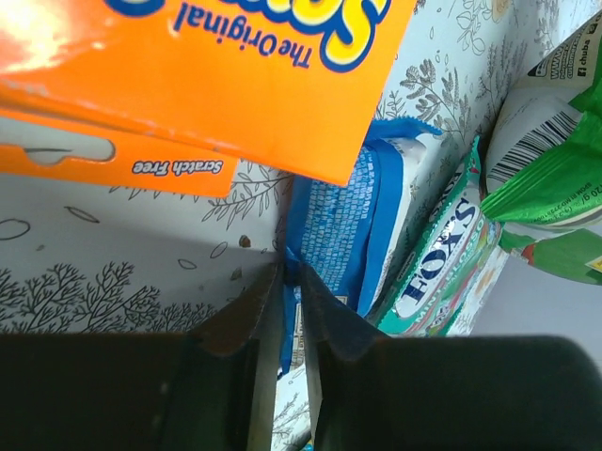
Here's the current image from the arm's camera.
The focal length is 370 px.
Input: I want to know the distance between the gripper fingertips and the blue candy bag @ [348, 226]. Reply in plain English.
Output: The fingertips are 3.2 centimeters from the blue candy bag @ [348, 226].
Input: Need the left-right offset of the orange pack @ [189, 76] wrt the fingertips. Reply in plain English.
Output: 1.3 centimeters to the left to line up with the orange pack @ [189, 76].
